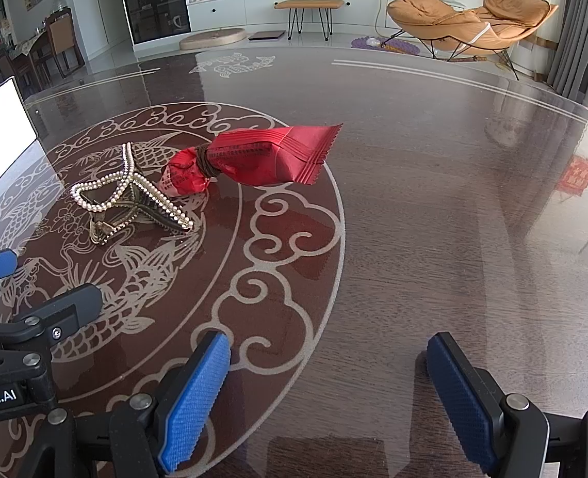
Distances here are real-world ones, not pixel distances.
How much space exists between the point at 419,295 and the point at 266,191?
91 millimetres

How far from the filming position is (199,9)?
8.038ft

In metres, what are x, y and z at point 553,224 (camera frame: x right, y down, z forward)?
(0.145, -0.010, 0.133)

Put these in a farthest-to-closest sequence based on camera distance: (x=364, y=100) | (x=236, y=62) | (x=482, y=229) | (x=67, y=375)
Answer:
(x=236, y=62)
(x=364, y=100)
(x=482, y=229)
(x=67, y=375)

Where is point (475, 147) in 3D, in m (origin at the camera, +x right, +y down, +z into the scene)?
(0.121, -0.063, 0.181)

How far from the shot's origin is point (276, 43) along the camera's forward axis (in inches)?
89.80

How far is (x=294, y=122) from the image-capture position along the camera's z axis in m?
0.212

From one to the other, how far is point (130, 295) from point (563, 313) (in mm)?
193

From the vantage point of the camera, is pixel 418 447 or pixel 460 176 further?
pixel 460 176

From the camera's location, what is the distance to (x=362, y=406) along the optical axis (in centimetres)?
9.0

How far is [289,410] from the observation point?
92 millimetres

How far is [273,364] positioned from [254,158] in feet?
0.267

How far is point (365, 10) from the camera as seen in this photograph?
7.091ft

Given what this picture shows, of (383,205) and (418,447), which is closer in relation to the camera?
(418,447)

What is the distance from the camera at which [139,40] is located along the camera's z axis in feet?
9.150

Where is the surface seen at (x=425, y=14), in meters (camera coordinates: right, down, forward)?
(0.712, -1.304, 1.352)

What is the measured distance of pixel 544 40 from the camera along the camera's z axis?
1.475 metres

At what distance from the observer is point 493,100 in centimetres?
23.8

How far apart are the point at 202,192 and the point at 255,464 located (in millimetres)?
131

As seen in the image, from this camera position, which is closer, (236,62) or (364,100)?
(364,100)

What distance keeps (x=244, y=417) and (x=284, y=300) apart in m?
0.047

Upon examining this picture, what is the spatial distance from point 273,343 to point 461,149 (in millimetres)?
167

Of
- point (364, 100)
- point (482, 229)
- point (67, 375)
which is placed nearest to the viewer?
point (67, 375)
